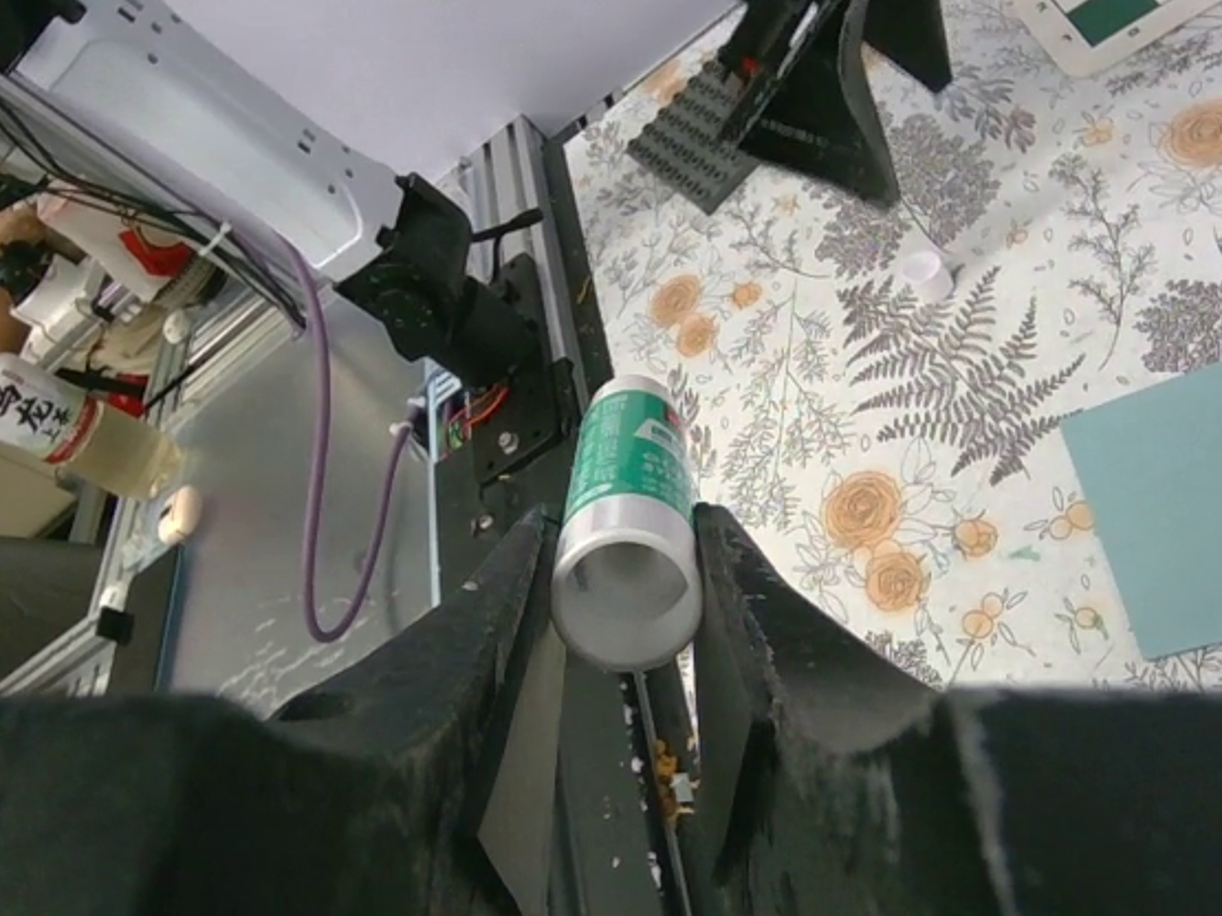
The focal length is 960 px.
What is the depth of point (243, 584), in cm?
75.9
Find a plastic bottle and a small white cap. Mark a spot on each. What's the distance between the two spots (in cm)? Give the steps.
Plastic bottle: at (25, 408), depth ≈ 84.9 cm
Small white cap: at (925, 276), depth ≈ 49.4 cm
Offset across the image ≈ 70.2 cm
Depth offset = 84.9 - 49.4 = 35.5 cm
Total distance = sqrt(offset across the image^2 + depth offset^2) = sqrt(70.2^2 + 35.5^2) = 78.7 cm
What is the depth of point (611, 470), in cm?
13.5
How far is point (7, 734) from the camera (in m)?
0.033
